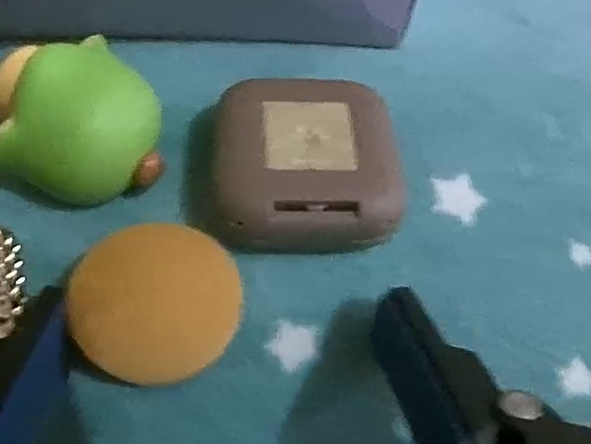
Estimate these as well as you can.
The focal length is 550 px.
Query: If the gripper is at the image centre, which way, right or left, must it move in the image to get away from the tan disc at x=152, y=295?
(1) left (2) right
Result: (2)
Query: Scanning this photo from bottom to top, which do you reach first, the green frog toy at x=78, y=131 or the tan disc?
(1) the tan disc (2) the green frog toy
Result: (1)
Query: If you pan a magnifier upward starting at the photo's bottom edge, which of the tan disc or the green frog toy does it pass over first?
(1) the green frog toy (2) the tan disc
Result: (2)
